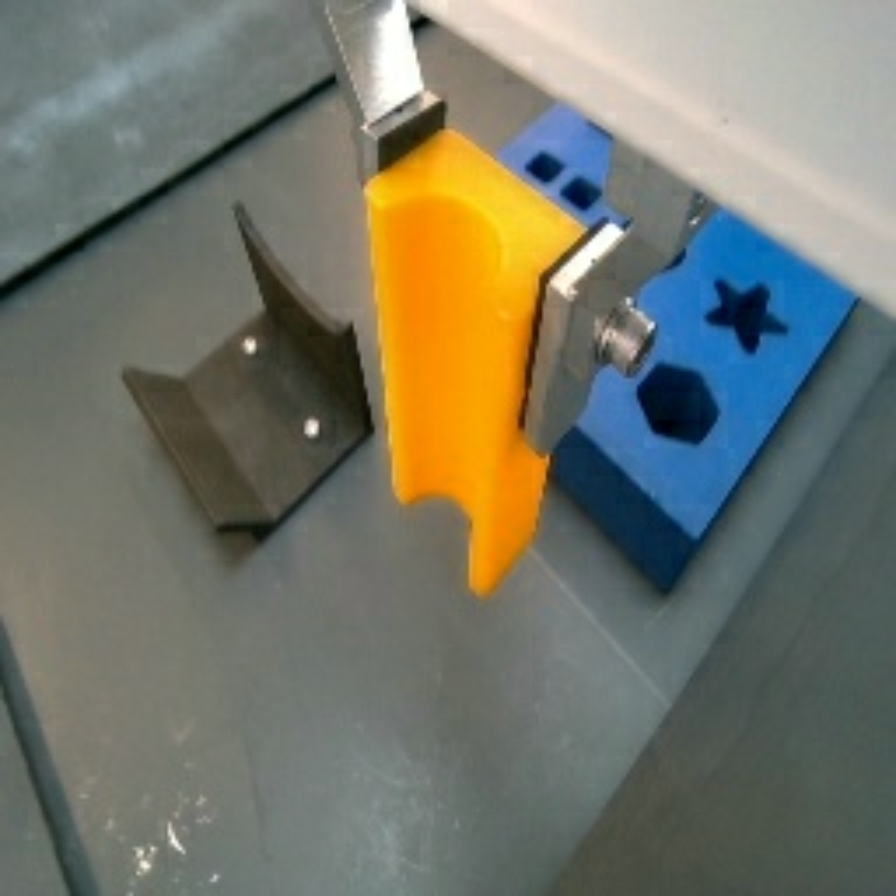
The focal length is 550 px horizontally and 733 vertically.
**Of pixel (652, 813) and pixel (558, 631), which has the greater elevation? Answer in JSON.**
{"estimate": "pixel (652, 813)"}

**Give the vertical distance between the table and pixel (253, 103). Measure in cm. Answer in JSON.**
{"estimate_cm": 1.8}

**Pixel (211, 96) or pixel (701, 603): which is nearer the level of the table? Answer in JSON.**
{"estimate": "pixel (701, 603)"}

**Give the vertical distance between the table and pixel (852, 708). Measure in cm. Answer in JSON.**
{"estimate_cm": 6.1}

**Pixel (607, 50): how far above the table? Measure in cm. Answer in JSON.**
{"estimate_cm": 24.8}

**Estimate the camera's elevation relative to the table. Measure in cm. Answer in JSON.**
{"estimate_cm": 28.6}

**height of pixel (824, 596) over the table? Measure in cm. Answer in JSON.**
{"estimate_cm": 3.7}

